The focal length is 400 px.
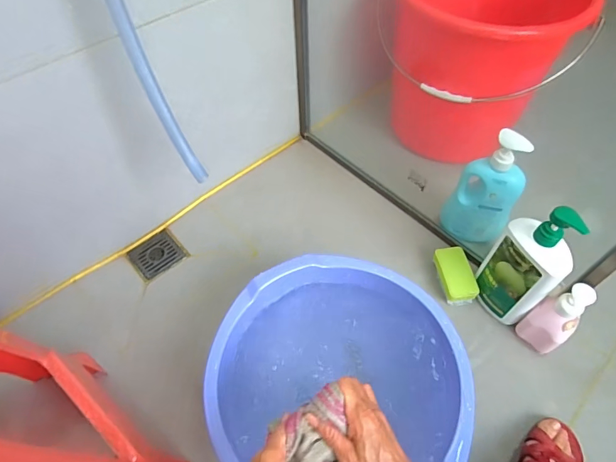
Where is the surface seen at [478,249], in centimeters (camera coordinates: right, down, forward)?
(34.7, 3.7, 80.0)

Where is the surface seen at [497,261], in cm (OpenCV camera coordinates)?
(32.2, 5.2, 67.1)

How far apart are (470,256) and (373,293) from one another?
26.8cm

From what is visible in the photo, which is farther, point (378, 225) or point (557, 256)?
point (378, 225)

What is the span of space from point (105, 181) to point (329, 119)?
536 mm

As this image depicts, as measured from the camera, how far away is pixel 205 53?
702mm

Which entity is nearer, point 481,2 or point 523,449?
point 523,449

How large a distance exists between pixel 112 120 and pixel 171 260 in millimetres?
294

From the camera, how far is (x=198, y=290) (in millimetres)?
795

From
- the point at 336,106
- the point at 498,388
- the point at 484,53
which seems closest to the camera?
the point at 498,388

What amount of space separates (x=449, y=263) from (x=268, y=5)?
0.578 meters

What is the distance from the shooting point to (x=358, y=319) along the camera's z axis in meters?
0.599

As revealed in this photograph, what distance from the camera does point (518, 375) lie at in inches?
26.02

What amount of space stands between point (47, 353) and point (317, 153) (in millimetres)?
662

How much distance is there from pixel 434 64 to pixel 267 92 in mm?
372

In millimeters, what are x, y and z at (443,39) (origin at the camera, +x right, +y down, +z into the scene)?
(285, -404, 835)

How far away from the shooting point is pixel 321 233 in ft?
2.846

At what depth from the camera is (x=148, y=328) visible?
0.748 m

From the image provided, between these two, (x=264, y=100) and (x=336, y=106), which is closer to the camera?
(x=264, y=100)

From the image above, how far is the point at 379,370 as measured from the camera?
22.18 inches

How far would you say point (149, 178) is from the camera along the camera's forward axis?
2.556ft

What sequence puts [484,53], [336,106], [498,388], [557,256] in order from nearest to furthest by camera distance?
[557,256] → [498,388] → [484,53] → [336,106]

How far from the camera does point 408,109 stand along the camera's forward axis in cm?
97.5
